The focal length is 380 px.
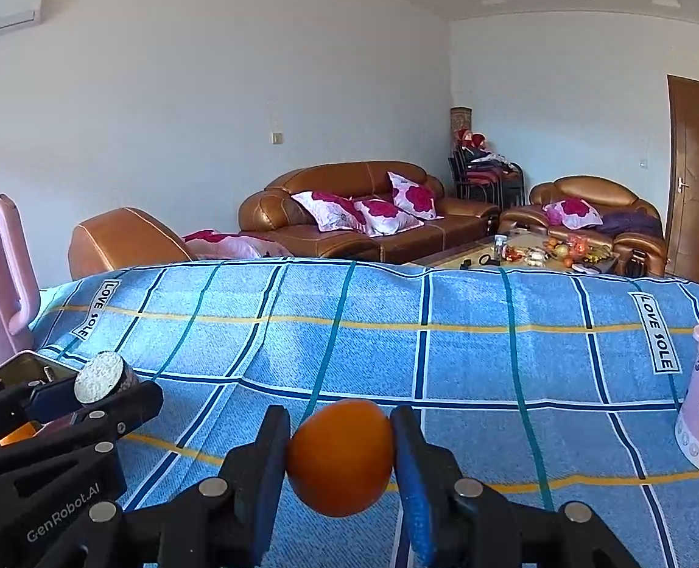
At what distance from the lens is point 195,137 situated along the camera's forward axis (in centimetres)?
222.7

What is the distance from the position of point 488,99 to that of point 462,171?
3.462 ft

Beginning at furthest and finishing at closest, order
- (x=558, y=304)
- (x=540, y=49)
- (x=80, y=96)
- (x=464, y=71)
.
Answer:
1. (x=464, y=71)
2. (x=540, y=49)
3. (x=80, y=96)
4. (x=558, y=304)

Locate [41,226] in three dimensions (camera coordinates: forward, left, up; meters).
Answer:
(1.620, 1.790, 0.393)

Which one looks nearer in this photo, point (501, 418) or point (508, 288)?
point (501, 418)

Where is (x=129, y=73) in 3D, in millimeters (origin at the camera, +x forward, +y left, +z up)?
(1789, 1358, 1377)

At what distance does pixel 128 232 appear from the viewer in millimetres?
1114

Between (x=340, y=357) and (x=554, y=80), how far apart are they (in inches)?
169.49

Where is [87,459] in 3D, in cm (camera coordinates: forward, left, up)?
(8.4, 8.1, -5.2)

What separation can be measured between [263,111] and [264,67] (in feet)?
1.202

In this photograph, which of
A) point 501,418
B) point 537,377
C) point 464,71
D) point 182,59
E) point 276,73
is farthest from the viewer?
point 464,71

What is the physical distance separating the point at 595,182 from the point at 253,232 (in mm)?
3140

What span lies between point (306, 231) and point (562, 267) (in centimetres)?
147.0

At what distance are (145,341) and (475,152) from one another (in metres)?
3.916

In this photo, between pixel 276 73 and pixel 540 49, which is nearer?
pixel 276 73

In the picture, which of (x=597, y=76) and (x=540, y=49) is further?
(x=540, y=49)

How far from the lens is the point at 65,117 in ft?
5.193

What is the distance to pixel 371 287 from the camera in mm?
356

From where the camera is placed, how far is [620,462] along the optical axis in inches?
6.91

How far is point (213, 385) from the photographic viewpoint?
286 millimetres

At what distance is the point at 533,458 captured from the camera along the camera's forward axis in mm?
194

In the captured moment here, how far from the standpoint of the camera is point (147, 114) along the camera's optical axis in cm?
195.1

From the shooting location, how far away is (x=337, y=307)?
13.65 inches
